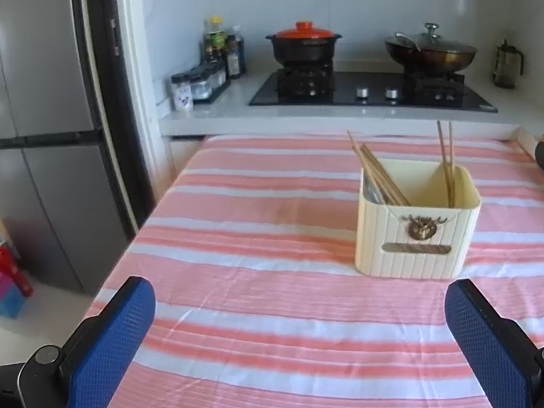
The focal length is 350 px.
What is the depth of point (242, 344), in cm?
37.9
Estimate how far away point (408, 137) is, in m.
0.873
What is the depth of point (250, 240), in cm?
54.6
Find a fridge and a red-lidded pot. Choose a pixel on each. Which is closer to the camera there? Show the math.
Fridge: pixel (26, 67), depth ≈ 80.7 cm
Red-lidded pot: pixel (305, 44), depth ≈ 101.1 cm
Depths: 80.7 < 101.1
Closer to the camera: fridge
